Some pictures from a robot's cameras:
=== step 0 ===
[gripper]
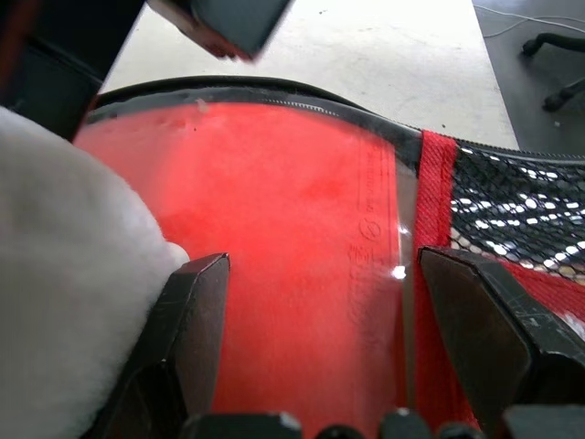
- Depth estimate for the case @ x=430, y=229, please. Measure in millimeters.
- Approximately 112 mm.
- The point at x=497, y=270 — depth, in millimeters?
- 75 mm from the camera.
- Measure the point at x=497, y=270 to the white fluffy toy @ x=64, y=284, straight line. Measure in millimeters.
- Approximately 81 mm.
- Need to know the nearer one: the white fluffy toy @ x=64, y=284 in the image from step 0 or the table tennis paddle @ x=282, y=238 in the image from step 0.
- The white fluffy toy is the nearer one.
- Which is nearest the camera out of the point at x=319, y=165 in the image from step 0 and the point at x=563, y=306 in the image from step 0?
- The point at x=563, y=306 in the image from step 0 is closer to the camera.
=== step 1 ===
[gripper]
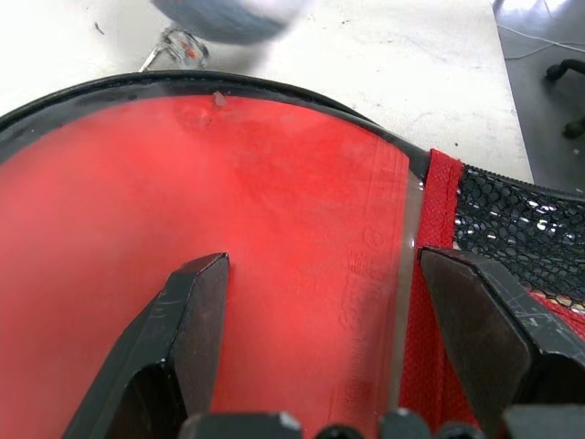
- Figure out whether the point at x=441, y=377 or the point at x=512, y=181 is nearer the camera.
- I'd say the point at x=441, y=377.
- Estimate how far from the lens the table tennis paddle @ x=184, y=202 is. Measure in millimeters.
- It's about 118 mm away.
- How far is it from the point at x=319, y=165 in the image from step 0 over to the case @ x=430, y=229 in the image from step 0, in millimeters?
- ~45 mm
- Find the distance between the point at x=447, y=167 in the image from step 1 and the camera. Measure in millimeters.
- 126 mm.
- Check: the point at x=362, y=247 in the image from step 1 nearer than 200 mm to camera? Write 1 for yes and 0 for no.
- 1
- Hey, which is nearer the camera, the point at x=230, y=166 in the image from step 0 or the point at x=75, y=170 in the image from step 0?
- The point at x=75, y=170 in the image from step 0 is closer.
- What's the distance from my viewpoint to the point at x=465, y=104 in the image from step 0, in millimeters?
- About 169 mm from the camera.
